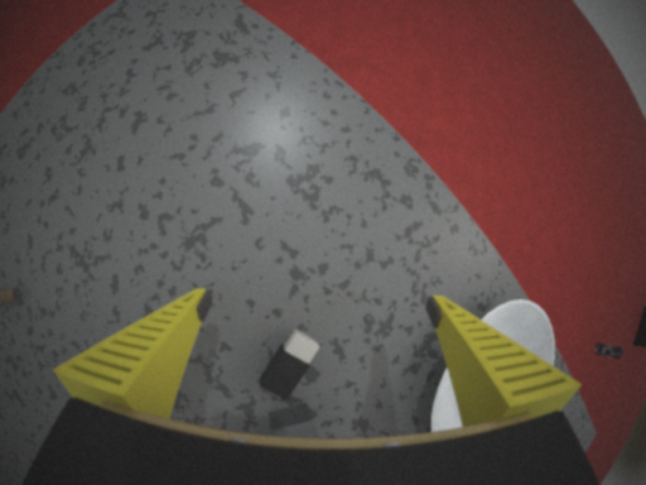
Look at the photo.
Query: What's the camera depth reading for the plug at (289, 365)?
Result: About 0.155 m
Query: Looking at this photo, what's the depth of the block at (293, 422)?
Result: About 0.149 m
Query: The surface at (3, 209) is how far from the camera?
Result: About 0.127 m
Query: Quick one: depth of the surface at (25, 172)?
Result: About 0.134 m
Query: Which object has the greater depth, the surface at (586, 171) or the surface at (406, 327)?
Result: The surface at (586, 171)
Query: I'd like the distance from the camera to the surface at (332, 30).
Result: About 0.887 m
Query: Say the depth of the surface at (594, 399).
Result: About 1.200 m
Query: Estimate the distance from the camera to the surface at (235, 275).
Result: About 0.169 m
